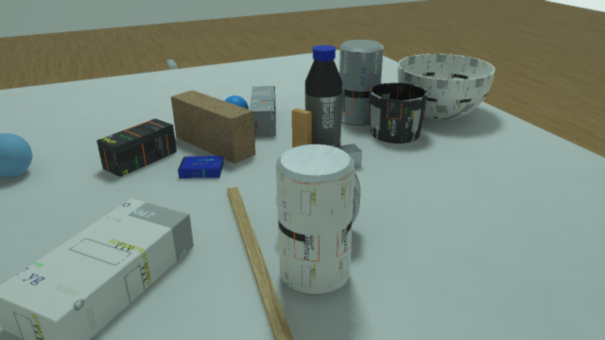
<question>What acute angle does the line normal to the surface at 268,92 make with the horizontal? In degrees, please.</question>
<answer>90 degrees</answer>
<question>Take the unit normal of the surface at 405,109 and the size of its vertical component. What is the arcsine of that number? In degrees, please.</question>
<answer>2 degrees</answer>
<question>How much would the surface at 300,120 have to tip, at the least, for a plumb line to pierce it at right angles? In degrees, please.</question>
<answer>90 degrees</answer>
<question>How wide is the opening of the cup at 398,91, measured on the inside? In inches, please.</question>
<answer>3.1 inches</answer>
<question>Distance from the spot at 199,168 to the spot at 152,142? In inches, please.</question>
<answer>3.4 inches</answer>
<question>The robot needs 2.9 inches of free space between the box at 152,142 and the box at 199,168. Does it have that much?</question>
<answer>Nope</answer>
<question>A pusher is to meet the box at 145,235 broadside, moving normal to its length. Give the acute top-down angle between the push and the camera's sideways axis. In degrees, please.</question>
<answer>26 degrees</answer>
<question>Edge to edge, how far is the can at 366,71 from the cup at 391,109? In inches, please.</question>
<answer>0.2 inches</answer>
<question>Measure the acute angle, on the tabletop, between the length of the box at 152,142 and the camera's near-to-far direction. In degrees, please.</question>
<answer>38 degrees</answer>
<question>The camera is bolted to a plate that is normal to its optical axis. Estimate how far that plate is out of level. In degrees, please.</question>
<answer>62 degrees</answer>
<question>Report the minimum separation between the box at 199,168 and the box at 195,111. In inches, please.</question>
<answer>0.4 inches</answer>
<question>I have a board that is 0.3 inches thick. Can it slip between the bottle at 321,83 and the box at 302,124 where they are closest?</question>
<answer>Yep</answer>
